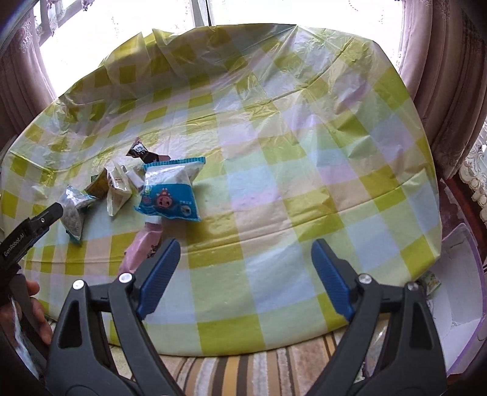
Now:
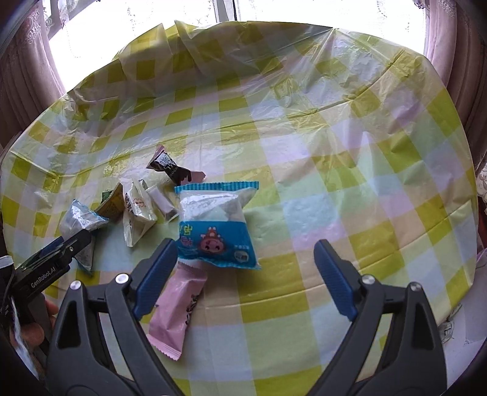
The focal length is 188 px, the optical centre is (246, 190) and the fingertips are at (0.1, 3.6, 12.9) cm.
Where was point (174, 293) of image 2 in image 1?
[138, 242]
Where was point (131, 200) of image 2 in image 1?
[112, 178]
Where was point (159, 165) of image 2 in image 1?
[134, 152]
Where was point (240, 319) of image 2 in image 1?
[187, 266]
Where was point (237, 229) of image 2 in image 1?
[183, 189]
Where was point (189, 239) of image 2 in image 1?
[148, 198]
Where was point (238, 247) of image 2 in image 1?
[182, 202]
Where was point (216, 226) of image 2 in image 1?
[167, 187]
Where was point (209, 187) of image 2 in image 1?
[168, 163]
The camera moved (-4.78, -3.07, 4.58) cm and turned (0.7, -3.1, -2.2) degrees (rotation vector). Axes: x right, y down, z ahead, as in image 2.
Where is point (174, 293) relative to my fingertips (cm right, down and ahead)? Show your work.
Match in image 1: (138, 242)
Lens distortion: too large to triangulate
Estimated depth ≈ 12.4 cm
Right of the camera ≈ -5.7 cm
Down from the camera ≈ 8.1 cm
Offset = (right, down, depth) − fingertips = (-5.7, 8.1, 12.4) − (0.1, 3.6, 12.9) = (-5.8, 4.5, -0.5) cm
Between the fingers? no
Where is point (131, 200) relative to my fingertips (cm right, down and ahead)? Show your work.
Match in image 1: (112, 178)
Lens distortion: too large to triangulate
Estimated depth ≈ 16.6 cm
Right of the camera ≈ -11.7 cm
Down from the camera ≈ 1.1 cm
Offset = (right, down, depth) − fingertips = (-11.7, 1.1, 16.6) − (0.1, 3.6, 12.9) = (-11.8, -2.5, 3.7) cm
Between the fingers? no
